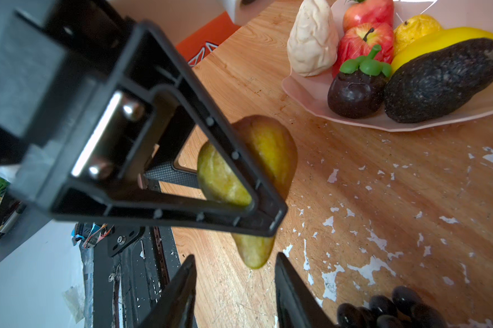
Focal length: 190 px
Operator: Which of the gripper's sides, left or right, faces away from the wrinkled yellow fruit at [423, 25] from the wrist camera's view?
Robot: Left
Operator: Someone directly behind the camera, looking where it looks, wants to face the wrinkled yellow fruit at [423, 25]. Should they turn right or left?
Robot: Right
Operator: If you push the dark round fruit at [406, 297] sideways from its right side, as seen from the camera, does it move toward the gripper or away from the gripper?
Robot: Toward the gripper
